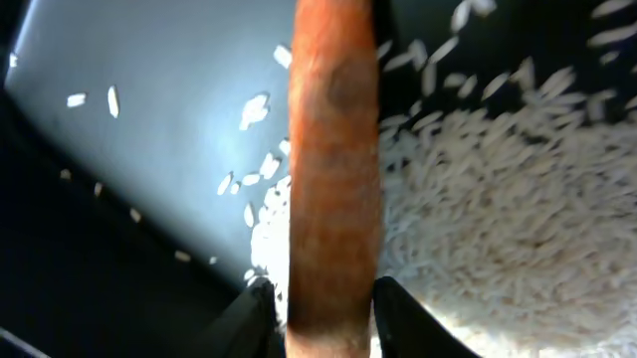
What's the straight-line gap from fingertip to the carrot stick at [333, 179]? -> 4.1 cm.
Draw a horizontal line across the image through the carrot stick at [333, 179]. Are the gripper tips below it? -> Yes.
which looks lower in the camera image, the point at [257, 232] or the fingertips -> The fingertips.
